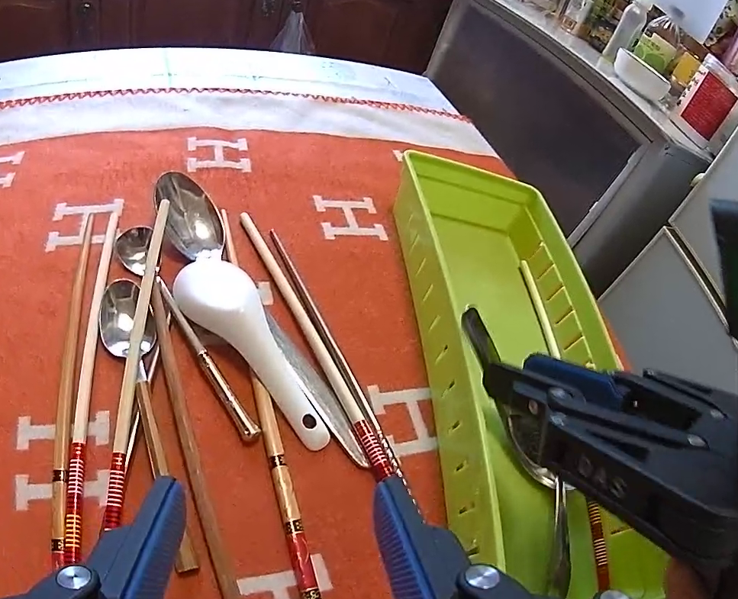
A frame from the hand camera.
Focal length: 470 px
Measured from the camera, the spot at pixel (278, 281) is 10 in away.
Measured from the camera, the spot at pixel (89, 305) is 9 in away.
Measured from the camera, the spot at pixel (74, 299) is 8 in away.
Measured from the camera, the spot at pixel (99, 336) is 8 in away.
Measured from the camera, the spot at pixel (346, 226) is 13 in away.
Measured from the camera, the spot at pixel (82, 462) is 6 in away.
